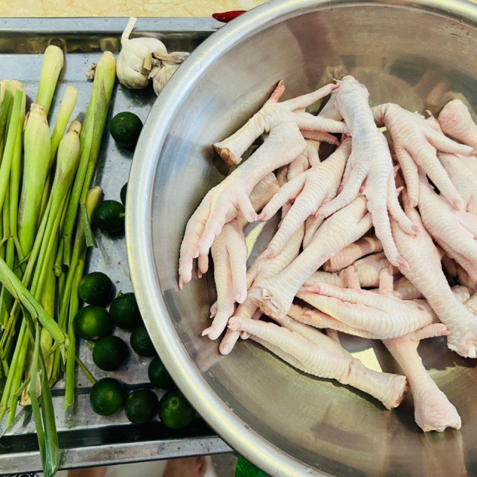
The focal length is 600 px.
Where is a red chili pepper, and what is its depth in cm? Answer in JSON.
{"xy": [228, 15], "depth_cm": 62.1}
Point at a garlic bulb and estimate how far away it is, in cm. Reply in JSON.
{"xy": [136, 58], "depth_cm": 60.1}
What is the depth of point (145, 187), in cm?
45.8
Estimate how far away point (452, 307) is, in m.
0.494
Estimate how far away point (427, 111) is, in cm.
57.8
